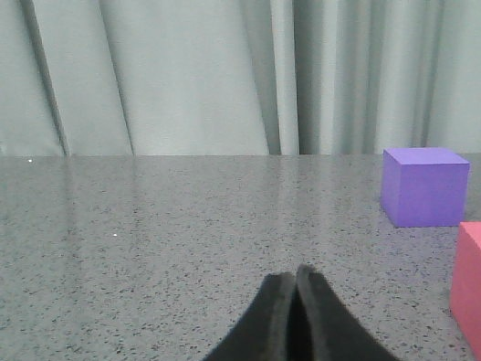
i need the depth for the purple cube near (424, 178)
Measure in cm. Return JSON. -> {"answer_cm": 39.1}
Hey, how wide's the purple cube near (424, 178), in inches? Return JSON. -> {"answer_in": 3.1}
